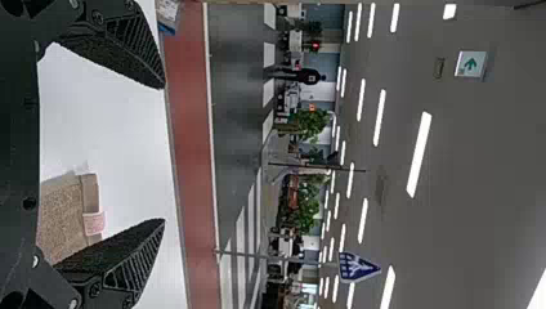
**The green-and-white sign at (x=470, y=63) and the blue triangular sign at (x=357, y=267): which one is nearer to the camera?**
the green-and-white sign

**What's the green-and-white sign at (x=470, y=63)'s width? (Unit: metres)**
0.24 m

